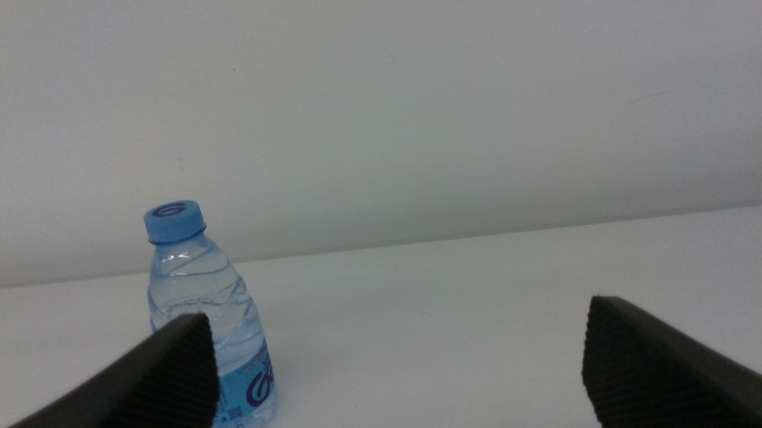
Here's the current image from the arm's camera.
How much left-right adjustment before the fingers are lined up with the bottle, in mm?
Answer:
left: 117mm
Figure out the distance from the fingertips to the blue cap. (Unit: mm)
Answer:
246mm
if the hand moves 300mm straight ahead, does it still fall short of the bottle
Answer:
no
